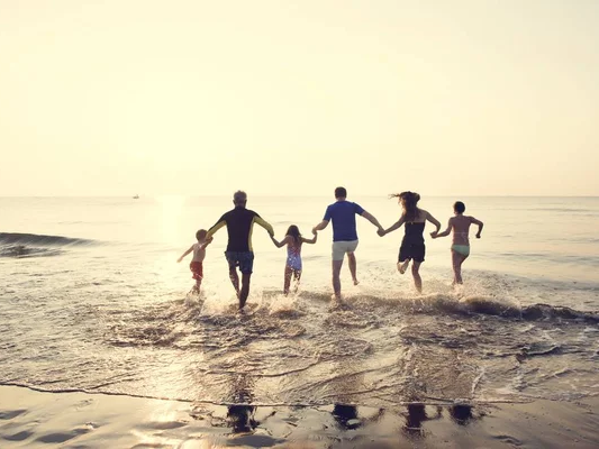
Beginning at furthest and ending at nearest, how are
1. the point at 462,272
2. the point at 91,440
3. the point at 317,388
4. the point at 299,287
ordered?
the point at 462,272 > the point at 299,287 > the point at 317,388 > the point at 91,440

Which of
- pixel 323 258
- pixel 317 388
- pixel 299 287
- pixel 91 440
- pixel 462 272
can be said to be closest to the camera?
pixel 91 440

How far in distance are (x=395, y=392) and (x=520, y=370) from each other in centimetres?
211

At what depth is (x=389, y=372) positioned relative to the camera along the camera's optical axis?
19.4 feet

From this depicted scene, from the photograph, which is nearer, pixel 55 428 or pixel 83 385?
pixel 55 428

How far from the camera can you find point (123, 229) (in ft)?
135

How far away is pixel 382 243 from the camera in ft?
95.8

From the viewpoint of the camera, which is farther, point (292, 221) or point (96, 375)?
point (292, 221)

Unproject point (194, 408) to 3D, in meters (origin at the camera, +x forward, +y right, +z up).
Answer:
(4.82, -1.18, -2.07)

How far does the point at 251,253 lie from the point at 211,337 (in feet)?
7.81

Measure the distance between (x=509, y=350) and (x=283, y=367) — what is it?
3.73 metres

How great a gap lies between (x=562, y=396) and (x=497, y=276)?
1119 cm

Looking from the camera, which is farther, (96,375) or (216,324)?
(216,324)

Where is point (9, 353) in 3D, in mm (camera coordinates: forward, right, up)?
(6823, -4600, -2044)

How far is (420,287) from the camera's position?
36.2ft

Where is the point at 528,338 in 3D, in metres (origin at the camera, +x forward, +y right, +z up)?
(7.66, 4.12, -2.05)

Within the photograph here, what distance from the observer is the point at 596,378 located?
18.9ft

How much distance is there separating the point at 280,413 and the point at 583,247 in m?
25.4

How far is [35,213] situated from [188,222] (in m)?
31.2

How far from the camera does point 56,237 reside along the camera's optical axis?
29848 millimetres

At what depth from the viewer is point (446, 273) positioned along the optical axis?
675 inches

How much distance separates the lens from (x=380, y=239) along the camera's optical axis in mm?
31632

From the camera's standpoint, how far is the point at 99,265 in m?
18.2
